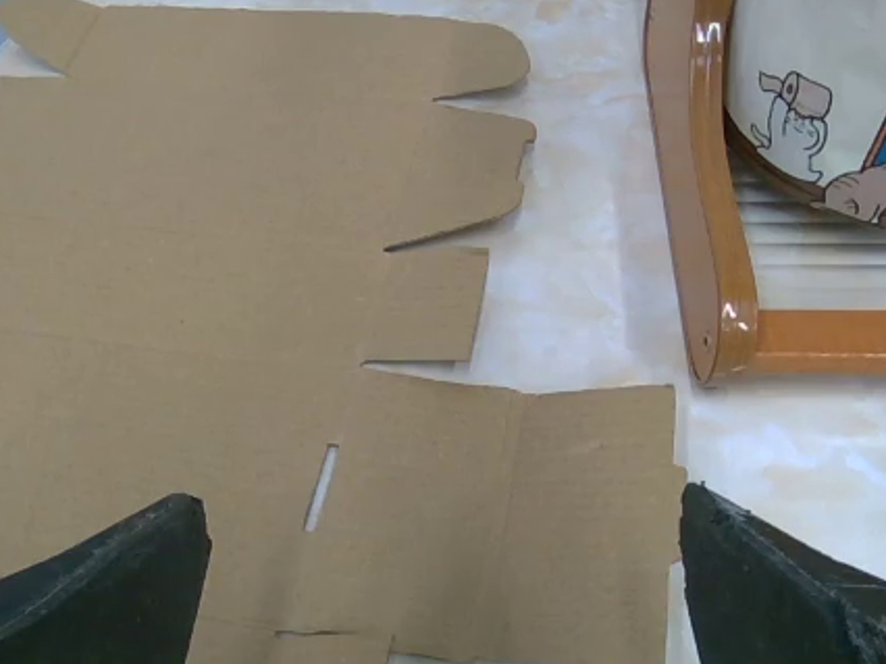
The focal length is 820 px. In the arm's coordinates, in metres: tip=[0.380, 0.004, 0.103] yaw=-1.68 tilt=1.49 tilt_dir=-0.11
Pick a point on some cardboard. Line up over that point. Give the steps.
Cardboard: pixel (146, 313)
Where the gripper would land: (455, 662)
Gap right in the image ≈ -0.109 m
Gap up in the image ≈ 0.124 m
Image right, in the arm's axes = (cos(yaw), sin(yaw)) = (cos(-1.68), sin(-1.68)) = (-0.109, -0.994)
Image up, in the arm's axes = (-sin(yaw), cos(yaw)) = (0.994, -0.109)
Move = gap right × image right + gap up × image up = -0.109 × (-0.109, -0.994) + 0.124 × (0.994, -0.109) = (0.135, 0.095) m
New position = tip + move = (0.380, 0.004) + (0.135, 0.095) = (0.515, 0.099) m
Length of the move = √(0.135² + 0.095²) = 0.165 m
Lined up before moving (within 0.02 m)? 0.165 ≥ 0.02, so no
